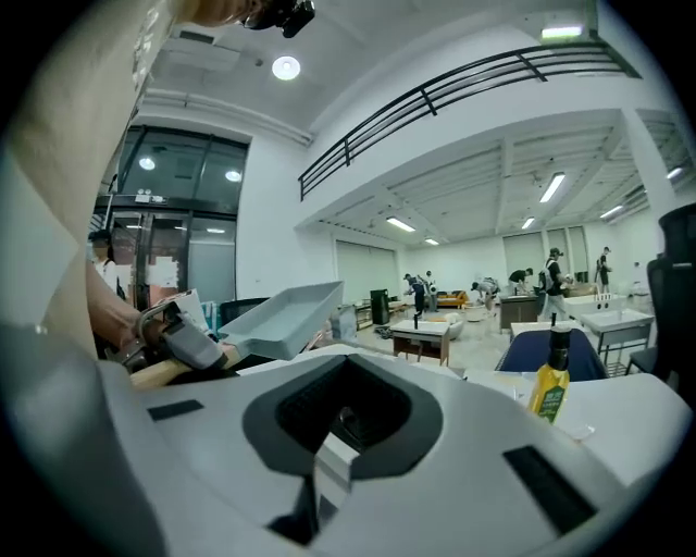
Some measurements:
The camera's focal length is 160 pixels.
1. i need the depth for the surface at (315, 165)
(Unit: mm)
about 3079mm
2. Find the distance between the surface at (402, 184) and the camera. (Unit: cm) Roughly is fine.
about 242cm
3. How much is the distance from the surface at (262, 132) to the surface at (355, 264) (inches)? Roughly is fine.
about 164in
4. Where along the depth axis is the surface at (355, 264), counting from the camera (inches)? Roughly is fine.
about 185in
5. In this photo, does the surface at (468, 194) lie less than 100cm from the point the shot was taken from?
no
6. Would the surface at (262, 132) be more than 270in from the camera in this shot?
no
